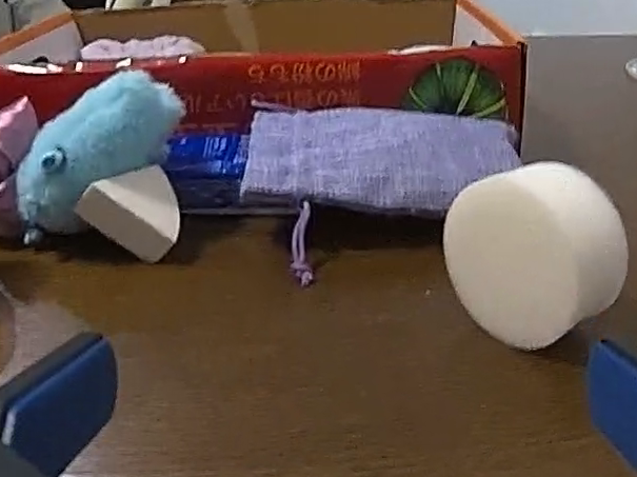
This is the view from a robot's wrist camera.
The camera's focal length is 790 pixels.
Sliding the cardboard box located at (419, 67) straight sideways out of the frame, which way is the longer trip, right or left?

left

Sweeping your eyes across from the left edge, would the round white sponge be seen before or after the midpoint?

after

